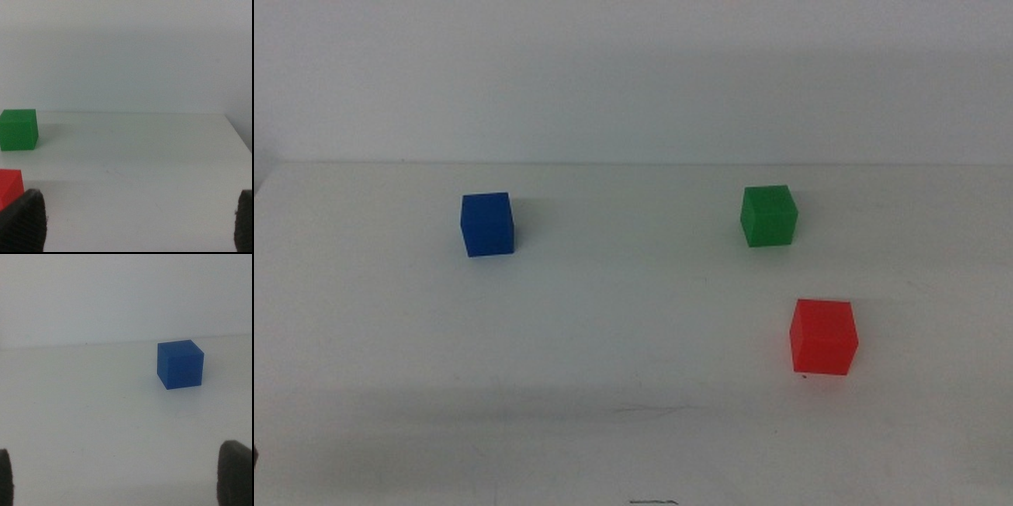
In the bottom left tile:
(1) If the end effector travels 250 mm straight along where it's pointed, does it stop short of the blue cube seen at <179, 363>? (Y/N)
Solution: Y
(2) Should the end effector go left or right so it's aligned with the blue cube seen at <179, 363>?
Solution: To line up with the blue cube seen at <179, 363>, the gripper must shift right.
